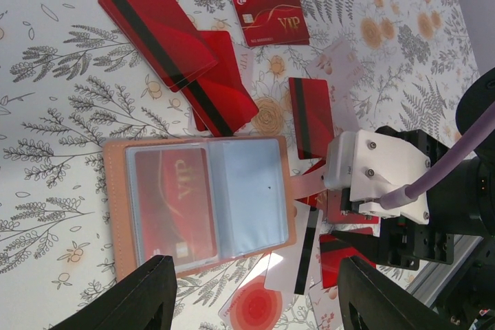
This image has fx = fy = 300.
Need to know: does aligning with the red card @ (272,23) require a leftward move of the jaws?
No.
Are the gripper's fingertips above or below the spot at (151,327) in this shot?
Above.
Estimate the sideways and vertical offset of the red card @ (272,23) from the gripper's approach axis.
1.4 cm to the right / 7.4 cm up.
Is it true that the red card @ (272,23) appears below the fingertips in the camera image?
No.
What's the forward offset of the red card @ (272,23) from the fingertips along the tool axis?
25.9 cm.
